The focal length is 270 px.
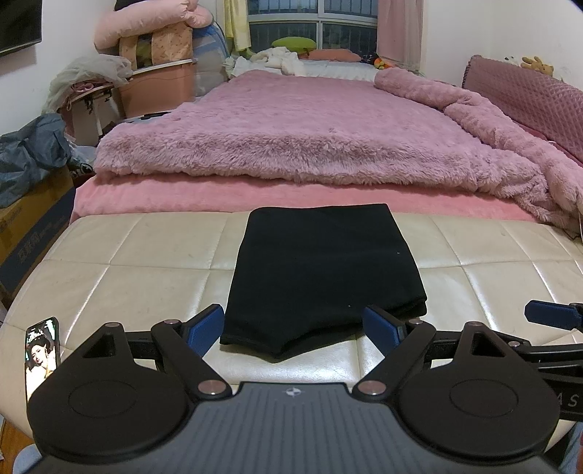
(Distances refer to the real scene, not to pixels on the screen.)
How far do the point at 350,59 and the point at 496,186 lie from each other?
7.051ft

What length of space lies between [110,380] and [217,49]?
232.6 cm

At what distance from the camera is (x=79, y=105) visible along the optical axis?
1066mm

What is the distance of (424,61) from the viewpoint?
5.708ft

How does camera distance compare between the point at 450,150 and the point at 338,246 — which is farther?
the point at 450,150

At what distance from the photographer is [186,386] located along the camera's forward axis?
0.060 metres

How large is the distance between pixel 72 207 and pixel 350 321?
141.2 centimetres

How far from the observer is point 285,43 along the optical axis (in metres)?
1.949

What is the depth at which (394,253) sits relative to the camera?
13.66 inches

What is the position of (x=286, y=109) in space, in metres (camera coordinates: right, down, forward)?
(-0.016, -0.469, 0.871)

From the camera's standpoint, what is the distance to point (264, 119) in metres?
0.700

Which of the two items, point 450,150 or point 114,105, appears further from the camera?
point 114,105

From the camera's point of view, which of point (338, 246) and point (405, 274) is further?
point (338, 246)

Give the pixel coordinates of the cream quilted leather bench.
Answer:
[127,261]

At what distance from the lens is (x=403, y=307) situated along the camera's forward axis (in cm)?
28.8

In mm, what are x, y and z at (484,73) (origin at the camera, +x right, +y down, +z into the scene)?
(1591, -1398, 1474)

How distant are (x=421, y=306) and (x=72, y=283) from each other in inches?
21.12

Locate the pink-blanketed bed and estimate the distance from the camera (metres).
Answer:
(291,128), 0.554 metres

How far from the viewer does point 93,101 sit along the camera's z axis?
1107 mm
